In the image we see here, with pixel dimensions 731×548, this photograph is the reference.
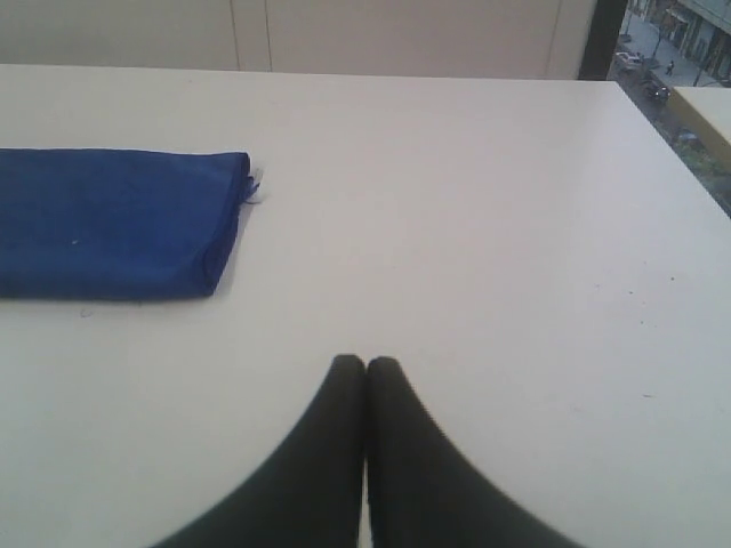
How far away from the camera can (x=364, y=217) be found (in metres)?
0.445

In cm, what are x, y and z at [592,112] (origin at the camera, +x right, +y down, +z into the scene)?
(24.4, -14.7, 60.7)

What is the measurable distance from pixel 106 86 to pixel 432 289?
0.494 m

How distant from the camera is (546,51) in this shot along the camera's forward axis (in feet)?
2.994

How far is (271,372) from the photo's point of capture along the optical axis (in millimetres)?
321

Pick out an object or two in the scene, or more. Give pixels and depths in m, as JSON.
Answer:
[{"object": "towel", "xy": [115, 222], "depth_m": 0.418}]

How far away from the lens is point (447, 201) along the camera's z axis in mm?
466

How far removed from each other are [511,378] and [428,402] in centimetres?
5.1

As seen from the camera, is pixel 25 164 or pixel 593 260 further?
pixel 25 164

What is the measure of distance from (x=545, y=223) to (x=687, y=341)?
0.445ft

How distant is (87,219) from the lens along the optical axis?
420 mm

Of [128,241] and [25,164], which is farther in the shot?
[25,164]

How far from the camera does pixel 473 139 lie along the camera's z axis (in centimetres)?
55.4

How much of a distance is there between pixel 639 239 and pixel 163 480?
0.357m

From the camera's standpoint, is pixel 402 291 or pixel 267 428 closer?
pixel 267 428

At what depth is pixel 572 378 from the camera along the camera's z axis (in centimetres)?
31.9

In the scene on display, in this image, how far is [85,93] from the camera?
0.640 metres

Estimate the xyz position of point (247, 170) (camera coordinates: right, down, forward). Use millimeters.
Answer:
(-100, -68, 482)
